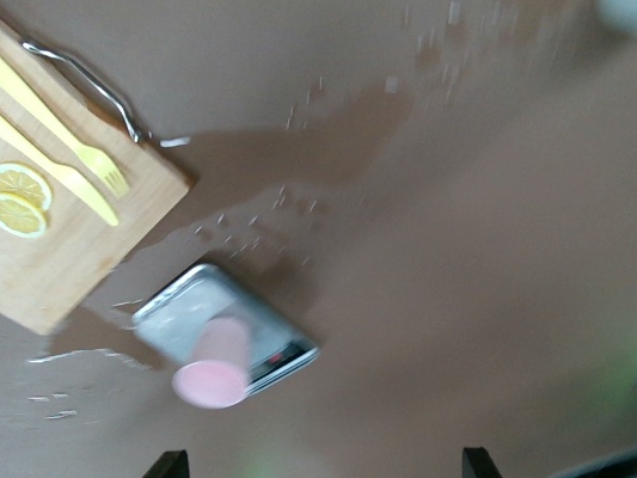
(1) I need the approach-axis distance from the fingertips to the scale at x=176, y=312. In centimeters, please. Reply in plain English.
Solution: The along-axis distance from the fingertips to the scale at x=176, y=312 works out to 39.1 cm.
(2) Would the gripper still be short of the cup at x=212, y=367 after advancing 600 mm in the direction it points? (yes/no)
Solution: No
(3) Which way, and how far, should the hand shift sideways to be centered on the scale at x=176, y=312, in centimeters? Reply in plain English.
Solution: Taken left-right from the claw, the scale at x=176, y=312 is located 20.3 cm to the left.
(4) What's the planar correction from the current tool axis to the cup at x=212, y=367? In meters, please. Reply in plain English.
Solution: In the end effector's frame, pointing the fingers straight at the cup at x=212, y=367 calls for a shift of 0.139 m to the left and 0.063 m down.
